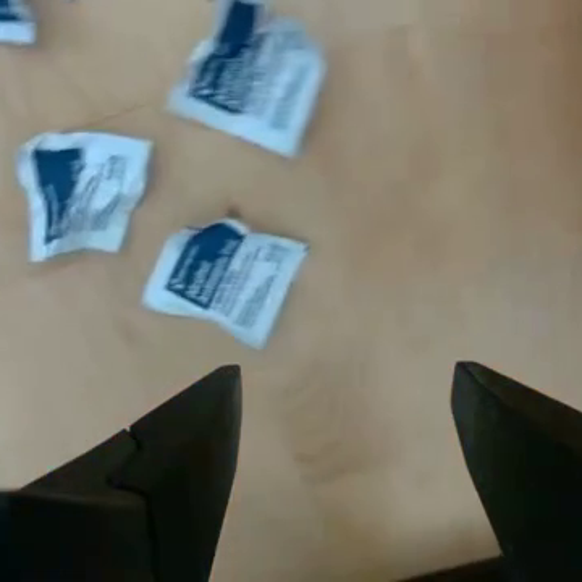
Set the gripper width for the white packet @ column 225, row 269: how wide is it? Answer: 0.048 meters
What is the depth value of the white packet @ column 225, row 269? Answer: 0.195 meters
